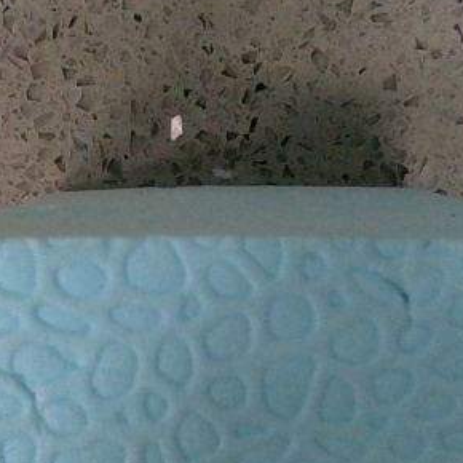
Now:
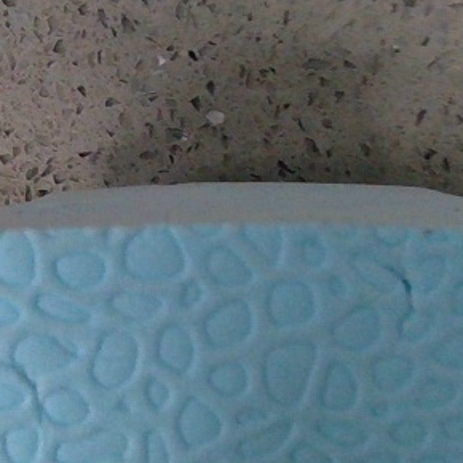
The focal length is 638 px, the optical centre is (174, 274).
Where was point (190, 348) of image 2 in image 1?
moved
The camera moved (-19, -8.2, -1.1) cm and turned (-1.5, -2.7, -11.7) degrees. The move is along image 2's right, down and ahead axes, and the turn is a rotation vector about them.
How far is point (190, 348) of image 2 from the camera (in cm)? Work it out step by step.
Same point in image 1: it moved, so can't triangulate
Depth by eye ~ 5.2 cm
